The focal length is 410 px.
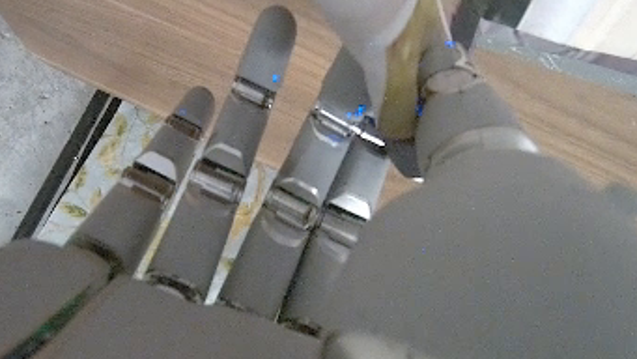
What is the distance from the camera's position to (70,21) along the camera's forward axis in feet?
1.39

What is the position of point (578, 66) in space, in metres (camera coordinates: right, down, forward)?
(0.135, -0.054, 0.240)

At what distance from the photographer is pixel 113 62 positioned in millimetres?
460

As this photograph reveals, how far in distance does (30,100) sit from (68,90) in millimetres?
68

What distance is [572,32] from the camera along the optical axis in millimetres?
227

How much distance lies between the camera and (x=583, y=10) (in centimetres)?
21.6

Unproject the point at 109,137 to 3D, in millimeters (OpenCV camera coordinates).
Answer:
(-285, -53, 541)

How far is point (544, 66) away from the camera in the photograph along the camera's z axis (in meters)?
0.25

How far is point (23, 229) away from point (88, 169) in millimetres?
106

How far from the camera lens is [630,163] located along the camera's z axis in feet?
0.91

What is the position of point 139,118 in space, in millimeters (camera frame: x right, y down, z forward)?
(-248, -77, 553)

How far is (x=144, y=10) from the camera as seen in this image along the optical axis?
0.36m

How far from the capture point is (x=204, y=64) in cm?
38.5

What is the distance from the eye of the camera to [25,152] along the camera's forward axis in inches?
23.05
